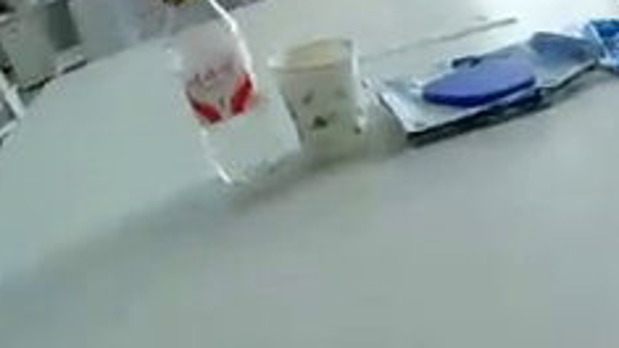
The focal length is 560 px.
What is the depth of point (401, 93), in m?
0.466
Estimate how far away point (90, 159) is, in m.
0.595
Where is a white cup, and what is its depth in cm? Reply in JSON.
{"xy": [317, 77], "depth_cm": 37.5}
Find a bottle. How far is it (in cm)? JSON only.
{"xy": [206, 38], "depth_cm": 35.1}
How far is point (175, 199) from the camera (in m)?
0.451
